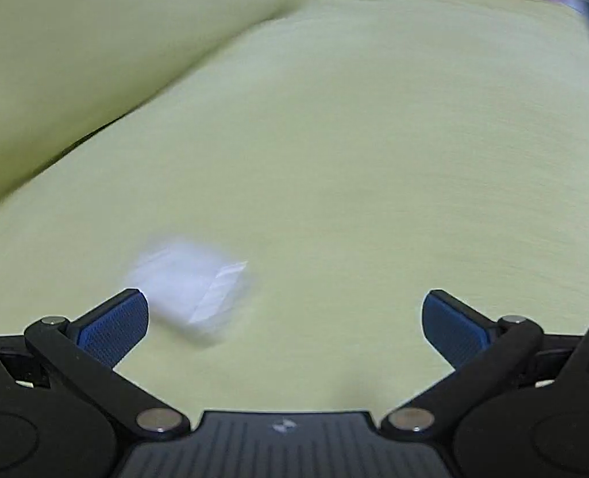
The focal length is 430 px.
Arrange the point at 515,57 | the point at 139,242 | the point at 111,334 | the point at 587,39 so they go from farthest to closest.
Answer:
the point at 587,39, the point at 515,57, the point at 139,242, the point at 111,334

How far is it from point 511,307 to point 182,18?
20.54 inches

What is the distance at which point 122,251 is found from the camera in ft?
1.071

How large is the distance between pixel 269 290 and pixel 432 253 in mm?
108

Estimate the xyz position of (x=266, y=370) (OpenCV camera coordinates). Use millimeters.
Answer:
(-15, 74, 235)

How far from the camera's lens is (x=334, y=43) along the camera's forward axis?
0.548 m

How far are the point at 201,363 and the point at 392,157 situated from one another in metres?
0.221

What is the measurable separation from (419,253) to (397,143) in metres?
0.127

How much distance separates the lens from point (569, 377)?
0.067 m

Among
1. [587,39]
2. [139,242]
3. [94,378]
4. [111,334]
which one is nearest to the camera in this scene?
[94,378]

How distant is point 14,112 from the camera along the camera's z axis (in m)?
0.377

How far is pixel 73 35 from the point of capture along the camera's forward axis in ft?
1.310

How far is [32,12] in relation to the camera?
0.349 metres

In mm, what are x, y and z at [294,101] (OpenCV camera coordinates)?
(0, -146, 444)

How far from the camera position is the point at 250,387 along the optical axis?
228 millimetres

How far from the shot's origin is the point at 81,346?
9.9cm

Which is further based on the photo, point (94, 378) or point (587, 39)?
point (587, 39)

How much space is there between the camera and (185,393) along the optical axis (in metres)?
0.231

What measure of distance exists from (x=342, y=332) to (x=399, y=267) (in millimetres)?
59

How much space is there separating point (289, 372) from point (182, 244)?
139 millimetres

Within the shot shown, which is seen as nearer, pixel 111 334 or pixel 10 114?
pixel 111 334

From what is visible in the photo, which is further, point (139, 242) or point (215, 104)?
point (215, 104)

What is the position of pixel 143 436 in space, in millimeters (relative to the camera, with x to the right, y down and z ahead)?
(-23, 31, 59)
